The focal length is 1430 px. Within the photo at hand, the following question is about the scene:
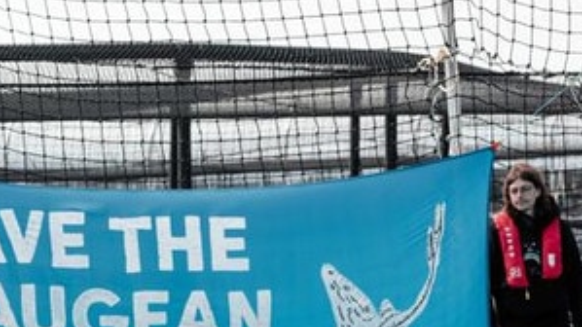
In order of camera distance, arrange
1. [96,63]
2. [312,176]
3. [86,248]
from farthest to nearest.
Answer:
1. [312,176]
2. [96,63]
3. [86,248]

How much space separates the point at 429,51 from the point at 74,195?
1980 millimetres

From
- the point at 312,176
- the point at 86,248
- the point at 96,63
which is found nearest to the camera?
the point at 86,248

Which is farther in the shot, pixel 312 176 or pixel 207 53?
pixel 312 176

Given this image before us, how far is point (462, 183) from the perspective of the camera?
6.94 m

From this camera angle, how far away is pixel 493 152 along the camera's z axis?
273 inches

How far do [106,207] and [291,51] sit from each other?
3.96m

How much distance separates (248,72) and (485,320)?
15.3ft

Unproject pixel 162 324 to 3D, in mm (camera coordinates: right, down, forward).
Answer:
(-586, 734, 6507)

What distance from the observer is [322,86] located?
383 inches

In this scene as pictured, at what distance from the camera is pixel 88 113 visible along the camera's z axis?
1142 centimetres

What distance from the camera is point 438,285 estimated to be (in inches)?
271

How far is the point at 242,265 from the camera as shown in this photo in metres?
6.64

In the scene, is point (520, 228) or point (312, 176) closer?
point (520, 228)

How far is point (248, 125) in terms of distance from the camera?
1610 centimetres

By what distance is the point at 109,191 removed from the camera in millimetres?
6504

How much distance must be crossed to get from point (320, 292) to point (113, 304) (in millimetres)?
981

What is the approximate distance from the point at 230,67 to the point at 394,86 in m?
1.08

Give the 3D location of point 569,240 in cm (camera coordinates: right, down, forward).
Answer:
(136, 38, 715)

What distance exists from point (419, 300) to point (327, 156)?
13.1 meters

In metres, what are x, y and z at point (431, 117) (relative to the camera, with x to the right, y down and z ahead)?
(0.70, -0.23, 7.24)

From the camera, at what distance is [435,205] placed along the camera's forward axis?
22.7 feet

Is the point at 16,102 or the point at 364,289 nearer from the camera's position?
the point at 364,289
